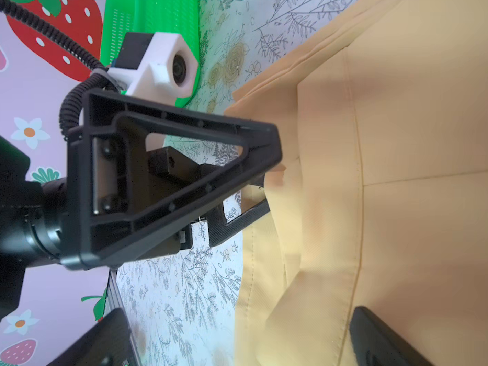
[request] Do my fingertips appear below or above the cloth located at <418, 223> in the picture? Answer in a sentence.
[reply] The fingertips appear below the cloth located at <418, 223> in the picture.
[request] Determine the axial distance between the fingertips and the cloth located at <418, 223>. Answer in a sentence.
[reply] Depth-wise, along the approach, the cloth located at <418, 223> lies in front of the fingers by 1.5 centimetres.
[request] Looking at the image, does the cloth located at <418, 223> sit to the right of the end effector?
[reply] yes
